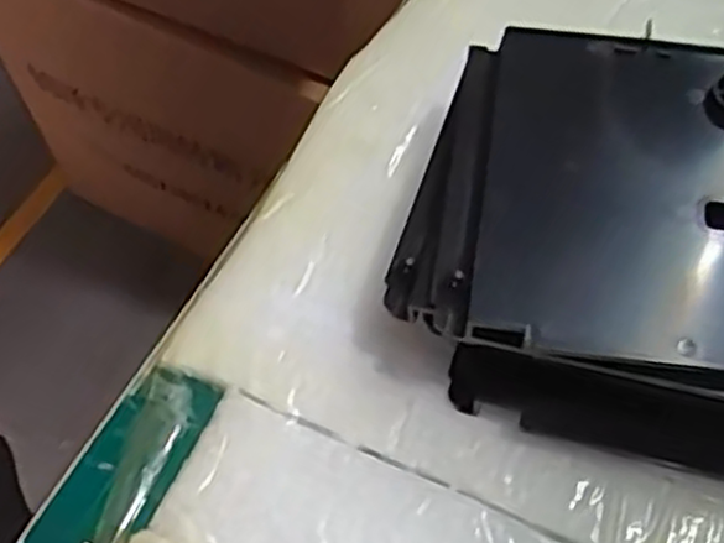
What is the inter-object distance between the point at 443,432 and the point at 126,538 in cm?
10.8

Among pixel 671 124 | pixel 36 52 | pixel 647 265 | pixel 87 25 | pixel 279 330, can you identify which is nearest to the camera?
pixel 647 265

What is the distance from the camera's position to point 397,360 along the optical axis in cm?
30.9

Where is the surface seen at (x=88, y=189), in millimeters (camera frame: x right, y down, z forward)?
(-367, -109, 1249)

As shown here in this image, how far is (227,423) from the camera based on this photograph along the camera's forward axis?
306 mm

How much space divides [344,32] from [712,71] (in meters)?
0.486

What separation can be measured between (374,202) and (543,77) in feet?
0.281

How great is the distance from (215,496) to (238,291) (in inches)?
3.08

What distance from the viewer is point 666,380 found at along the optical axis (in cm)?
24.5

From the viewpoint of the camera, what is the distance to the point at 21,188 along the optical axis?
4.155 ft

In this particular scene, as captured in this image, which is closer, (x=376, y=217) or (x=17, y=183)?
(x=376, y=217)

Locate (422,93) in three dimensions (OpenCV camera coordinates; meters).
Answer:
(0.026, -0.076, 0.377)

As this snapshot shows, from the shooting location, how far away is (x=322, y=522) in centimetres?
28.3

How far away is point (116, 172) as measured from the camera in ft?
3.832

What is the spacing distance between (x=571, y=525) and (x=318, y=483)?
0.276 feet

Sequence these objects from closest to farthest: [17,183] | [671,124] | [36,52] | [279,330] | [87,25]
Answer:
[671,124], [279,330], [87,25], [36,52], [17,183]

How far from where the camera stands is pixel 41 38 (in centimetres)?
99.2

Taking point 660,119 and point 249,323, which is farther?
point 249,323

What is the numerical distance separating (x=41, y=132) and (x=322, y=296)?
96.8 centimetres

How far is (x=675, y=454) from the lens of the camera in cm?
26.7

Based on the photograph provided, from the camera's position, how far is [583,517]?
0.892ft

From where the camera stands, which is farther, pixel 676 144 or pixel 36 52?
pixel 36 52

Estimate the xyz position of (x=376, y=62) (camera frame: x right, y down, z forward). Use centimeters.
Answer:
(0.7, -9.1, 38.9)
